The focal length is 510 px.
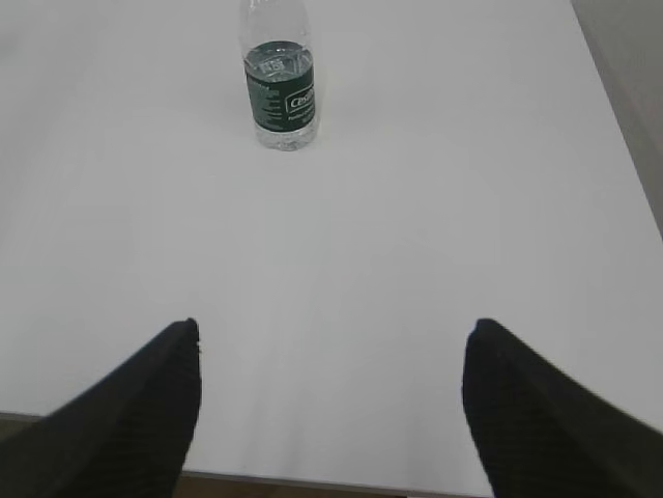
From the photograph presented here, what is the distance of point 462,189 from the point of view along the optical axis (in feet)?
1.476

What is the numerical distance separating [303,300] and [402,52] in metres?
0.336

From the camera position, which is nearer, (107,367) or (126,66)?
(107,367)

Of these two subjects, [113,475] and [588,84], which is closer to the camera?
[113,475]

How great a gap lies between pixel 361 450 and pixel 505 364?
0.246 m

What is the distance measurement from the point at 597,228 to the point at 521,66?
22.2cm

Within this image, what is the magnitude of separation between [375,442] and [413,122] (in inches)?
12.06

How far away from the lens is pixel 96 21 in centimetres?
61.8

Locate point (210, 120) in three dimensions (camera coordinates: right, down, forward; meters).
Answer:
(-0.123, -0.109, 0.508)

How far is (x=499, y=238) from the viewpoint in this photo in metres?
0.417

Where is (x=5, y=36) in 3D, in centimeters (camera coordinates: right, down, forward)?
(-38.5, -22.7, 59.9)

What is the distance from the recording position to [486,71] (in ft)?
1.816

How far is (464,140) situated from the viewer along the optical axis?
1.600ft

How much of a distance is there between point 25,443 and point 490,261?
37.0 centimetres

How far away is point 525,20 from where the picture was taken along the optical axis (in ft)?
2.009

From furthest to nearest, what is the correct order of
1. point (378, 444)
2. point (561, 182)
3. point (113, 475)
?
point (561, 182), point (378, 444), point (113, 475)

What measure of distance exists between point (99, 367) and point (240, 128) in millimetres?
255

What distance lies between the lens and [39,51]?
0.581 meters

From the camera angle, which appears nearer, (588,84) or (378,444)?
(378,444)

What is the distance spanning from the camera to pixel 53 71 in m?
0.558

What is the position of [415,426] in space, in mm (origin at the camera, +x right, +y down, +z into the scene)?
(52, 126, 327)

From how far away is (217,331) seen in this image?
36.8 cm

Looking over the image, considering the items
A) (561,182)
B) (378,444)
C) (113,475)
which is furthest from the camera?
(561,182)
